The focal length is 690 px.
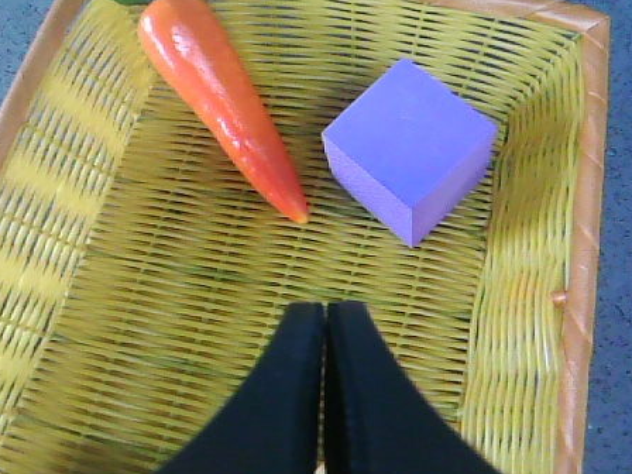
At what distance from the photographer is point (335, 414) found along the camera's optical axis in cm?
8.9

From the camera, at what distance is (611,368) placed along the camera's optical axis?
357mm

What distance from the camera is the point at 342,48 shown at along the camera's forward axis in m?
0.39

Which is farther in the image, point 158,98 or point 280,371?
point 158,98

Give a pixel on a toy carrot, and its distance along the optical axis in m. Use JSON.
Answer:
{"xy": [219, 95], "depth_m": 0.362}

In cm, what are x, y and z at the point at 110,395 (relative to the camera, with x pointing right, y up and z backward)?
(-10.4, -8.0, -36.4)

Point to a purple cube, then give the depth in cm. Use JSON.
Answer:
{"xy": [412, 148], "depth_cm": 32.5}

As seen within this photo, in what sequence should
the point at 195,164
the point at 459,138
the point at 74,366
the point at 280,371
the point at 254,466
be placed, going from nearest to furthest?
the point at 254,466 < the point at 280,371 < the point at 459,138 < the point at 74,366 < the point at 195,164

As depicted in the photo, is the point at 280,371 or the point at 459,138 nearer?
the point at 280,371

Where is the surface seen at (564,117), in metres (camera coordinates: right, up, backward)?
(0.125, 0.060, -0.345)

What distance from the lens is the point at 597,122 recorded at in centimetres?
32.9

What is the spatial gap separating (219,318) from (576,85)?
0.719 ft

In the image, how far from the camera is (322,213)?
0.39 m

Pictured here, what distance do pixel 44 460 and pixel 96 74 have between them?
0.20 m

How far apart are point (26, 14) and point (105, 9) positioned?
11.4 centimetres

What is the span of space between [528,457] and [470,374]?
5.7cm

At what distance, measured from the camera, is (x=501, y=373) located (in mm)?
330

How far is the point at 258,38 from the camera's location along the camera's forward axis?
1.286 feet

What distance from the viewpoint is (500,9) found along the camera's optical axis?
1.149 ft
